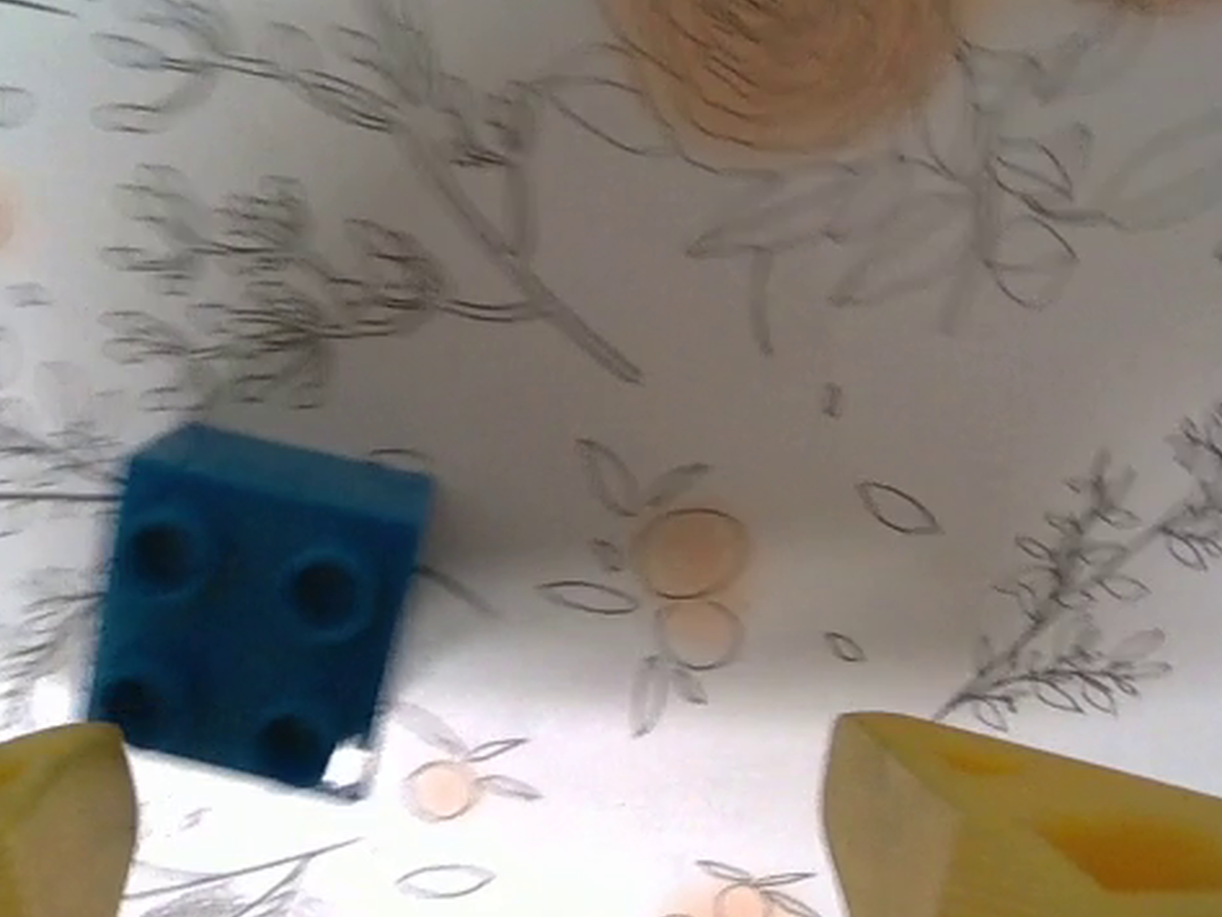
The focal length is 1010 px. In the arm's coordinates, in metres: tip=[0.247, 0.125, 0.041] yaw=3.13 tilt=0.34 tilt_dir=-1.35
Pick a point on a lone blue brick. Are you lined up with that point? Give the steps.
Lone blue brick: at (254, 603)
Where the gripper would land: (496, 653)
Error right in the image ≈ -0.023 m
Error up in the image ≈ 0.013 m
Image right, in the arm's axes = (cos(yaw), sin(yaw)) = (cos(3.13), sin(3.13)) = (-1.000, 0.012)
Image up, in the arm's axes = (-sin(yaw), cos(yaw)) = (-0.012, -1.000)
Move = error right * image right + error up * image up = -0.023 * (-1.000, 0.012) + 0.013 * (-0.012, -1.000) = (0.023, -0.013) m
New position = tip + move = (0.247, 0.125) + (0.023, -0.013) = (0.270, 0.112) m
Distance to move = sqrt(0.023^2 + (-0.013)^2) = 0.026 m
Lined up (within 0.02 m)? 0.026 >= 0.02, so no
